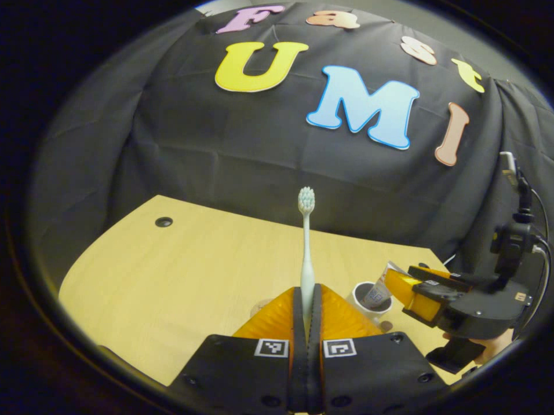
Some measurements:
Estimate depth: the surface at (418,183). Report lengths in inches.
The depth is 24.8 in.
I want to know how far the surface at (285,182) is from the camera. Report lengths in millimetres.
The camera is 707 mm from the surface at (285,182).
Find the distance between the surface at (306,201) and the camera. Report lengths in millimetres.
It's about 163 mm away.
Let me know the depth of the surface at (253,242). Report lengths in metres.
Roughly 0.547 m.
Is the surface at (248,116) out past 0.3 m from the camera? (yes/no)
yes
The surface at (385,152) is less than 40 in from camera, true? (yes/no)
yes
